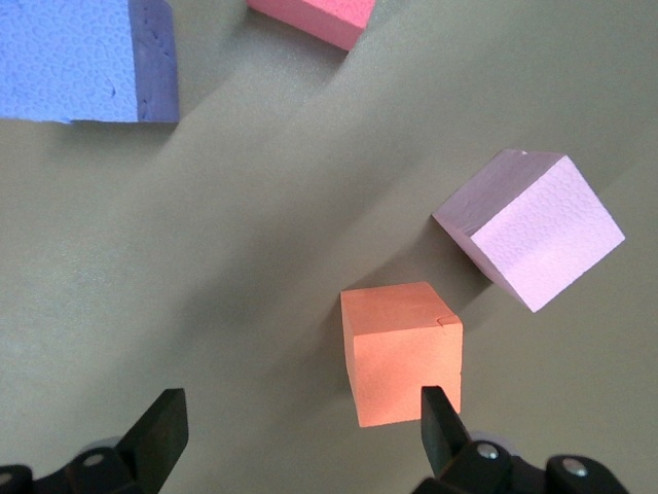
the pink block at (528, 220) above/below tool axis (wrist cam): 3 inches up.
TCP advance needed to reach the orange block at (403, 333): 2 inches.
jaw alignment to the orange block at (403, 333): 2 inches right / 0 inches up.
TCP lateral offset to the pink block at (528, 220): 4 inches right.
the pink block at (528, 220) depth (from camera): 8 inches.
